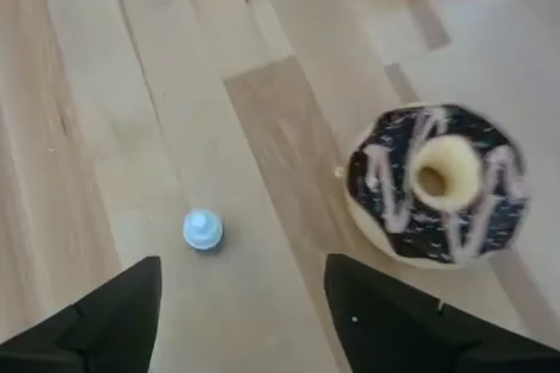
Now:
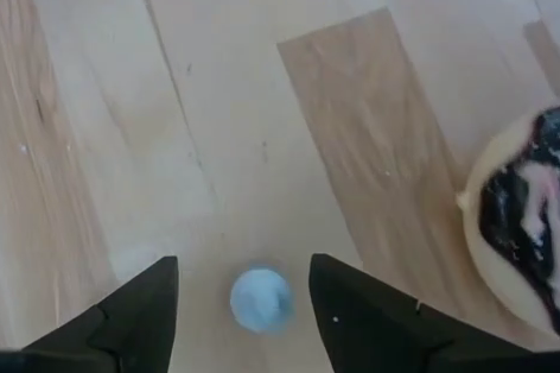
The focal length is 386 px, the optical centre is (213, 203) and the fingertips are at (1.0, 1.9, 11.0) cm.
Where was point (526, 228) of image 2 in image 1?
[367, 183]
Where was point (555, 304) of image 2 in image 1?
[386, 228]
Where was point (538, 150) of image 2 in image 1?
[375, 136]
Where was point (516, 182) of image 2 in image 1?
[362, 156]
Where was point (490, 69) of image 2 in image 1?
[364, 93]
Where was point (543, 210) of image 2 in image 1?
[377, 172]
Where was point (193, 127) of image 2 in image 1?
[166, 134]
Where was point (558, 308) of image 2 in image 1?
[387, 230]
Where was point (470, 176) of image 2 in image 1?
[345, 158]
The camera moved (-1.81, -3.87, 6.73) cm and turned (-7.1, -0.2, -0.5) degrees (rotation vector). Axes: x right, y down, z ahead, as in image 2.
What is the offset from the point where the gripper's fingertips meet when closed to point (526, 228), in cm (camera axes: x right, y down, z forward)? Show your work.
Match in image 1: (367, 183)
Lens distortion: small
Corrected for the turn = (367, 183) rotated by (7.1, 0.2, 0.5) degrees = (371, 136)
Parallax in x = 371 − 526 = -155 px
Pixels from centre = 371 − 213 = 158 px
Depth = (focal length × move right − pixels from centre × move ahead) ÷ parallax = (386 × (-1.81) − 158 × 6.73) ÷ (-155) = (-698.66 − 1063.34) ÷ (-155) = -1762 ÷ (-155) = 11.4 cm
Right of the camera ≈ 9.4 cm
Down from the camera ≈ 0.8 cm
Offset = (right, down, depth) − fingertips = (9.4, 0.8, 11.4) − (1.0, 1.9, 11.0) = (8.4, -1.1, 0.4) cm
Is that point where the fingertips would close? no
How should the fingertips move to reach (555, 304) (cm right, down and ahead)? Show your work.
Match in image 1: (386, 228)
Lens distortion: small
Corrected for the turn = (386, 228) rotated by (7.1, 0.2, 0.5) degrees = (388, 182)
Parallax in x = 388 − 555 = -167 px
Pixels from centre = 388 − 213 = 175 px
Depth = (focal length × move right − pixels from centre × move ahead) ÷ parallax = (386 × (-1.81) − 175 × 6.73) ÷ (-167) = (-698.66 − 1177.75) ÷ (-167) = -1876.41 ÷ (-167) = 11.2 cm
Right of the camera ≈ 10.1 cm
Down from the camera ≈ 3.0 cm
Offset = (right, down, depth) − fingertips = (10.1, 3.0, 11.2) − (1.0, 1.9, 11.0) = (9.1, 1.1, 0.2) cm
Is that point where the fingertips would close? no
